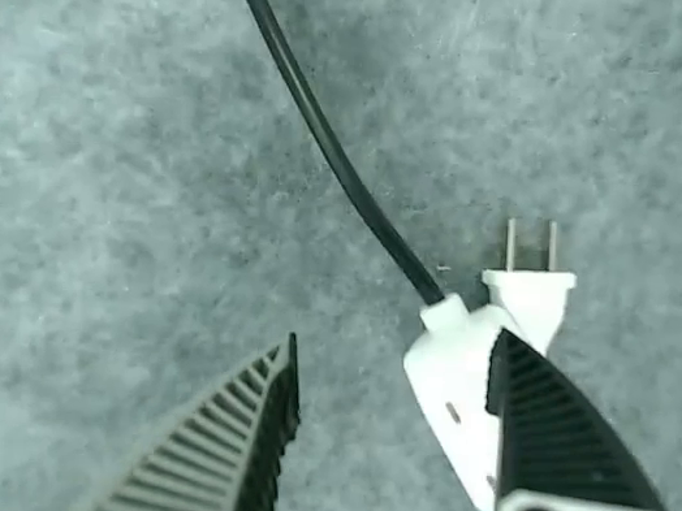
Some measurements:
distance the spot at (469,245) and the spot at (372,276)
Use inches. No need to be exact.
approx 1 in

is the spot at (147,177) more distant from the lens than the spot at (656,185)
no

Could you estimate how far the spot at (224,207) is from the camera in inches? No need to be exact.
The camera is 6 in from the spot at (224,207).

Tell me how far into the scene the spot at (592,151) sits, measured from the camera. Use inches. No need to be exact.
Roughly 6 in.

